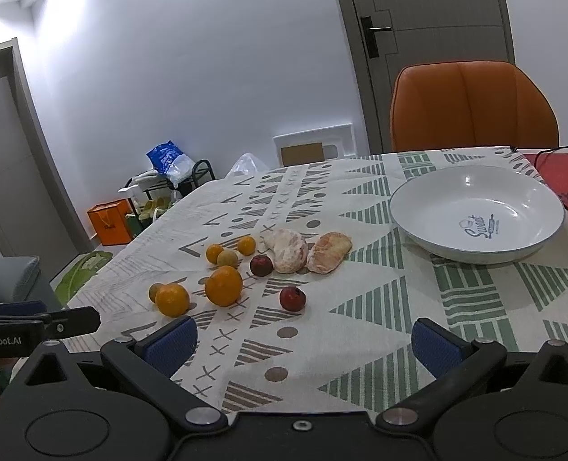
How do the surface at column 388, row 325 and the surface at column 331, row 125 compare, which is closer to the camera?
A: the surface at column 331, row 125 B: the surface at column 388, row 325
B
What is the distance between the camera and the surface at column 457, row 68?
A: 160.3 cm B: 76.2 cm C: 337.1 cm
B
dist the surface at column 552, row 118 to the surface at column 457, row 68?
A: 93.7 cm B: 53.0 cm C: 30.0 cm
C
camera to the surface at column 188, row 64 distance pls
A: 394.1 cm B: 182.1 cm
B
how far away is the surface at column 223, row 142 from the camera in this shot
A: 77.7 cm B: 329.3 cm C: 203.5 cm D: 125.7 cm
C
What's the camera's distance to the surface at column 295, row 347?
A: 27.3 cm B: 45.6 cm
A
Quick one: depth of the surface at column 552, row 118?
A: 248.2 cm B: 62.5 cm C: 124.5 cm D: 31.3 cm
B
